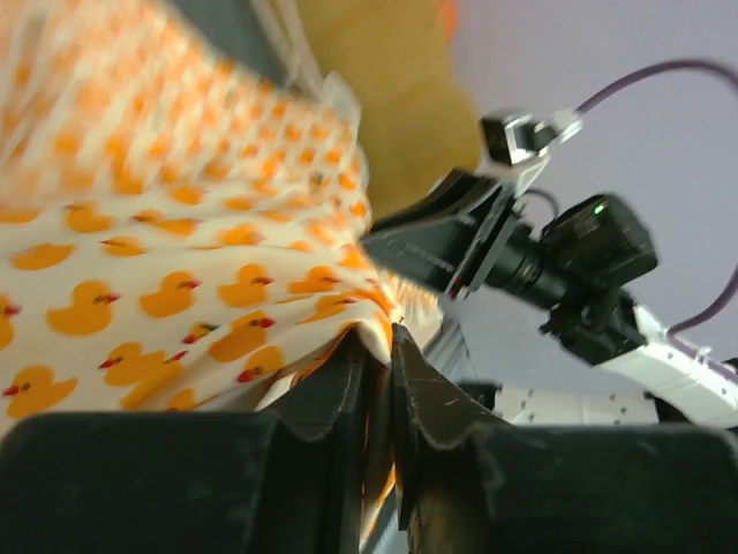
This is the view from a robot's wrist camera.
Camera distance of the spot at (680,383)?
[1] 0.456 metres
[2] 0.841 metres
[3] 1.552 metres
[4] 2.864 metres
1
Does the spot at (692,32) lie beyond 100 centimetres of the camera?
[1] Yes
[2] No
2
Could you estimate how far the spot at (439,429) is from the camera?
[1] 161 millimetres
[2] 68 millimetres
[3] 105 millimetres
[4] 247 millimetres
2
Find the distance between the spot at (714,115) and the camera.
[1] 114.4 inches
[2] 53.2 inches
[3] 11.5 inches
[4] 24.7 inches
4
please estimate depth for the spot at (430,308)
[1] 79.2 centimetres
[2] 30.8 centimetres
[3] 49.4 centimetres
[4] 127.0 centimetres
1
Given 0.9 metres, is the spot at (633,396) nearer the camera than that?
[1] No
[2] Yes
2
